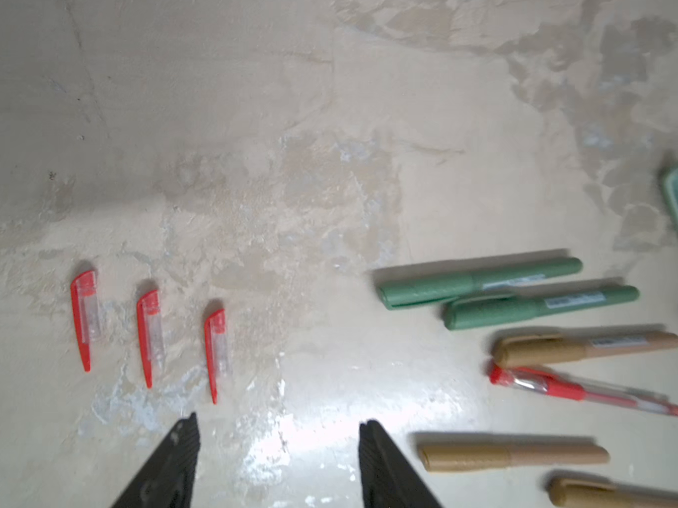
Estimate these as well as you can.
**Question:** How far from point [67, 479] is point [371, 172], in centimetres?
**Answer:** Approx. 24.3cm.

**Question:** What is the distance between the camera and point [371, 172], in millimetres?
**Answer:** Approx. 208mm.

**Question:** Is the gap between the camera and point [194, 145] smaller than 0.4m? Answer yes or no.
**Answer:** Yes.

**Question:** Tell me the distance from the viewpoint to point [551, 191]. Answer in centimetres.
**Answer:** Approx. 24.8cm.

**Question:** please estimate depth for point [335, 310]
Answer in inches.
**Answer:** Approx. 8.2in.

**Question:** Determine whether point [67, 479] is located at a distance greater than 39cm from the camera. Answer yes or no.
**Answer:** No.

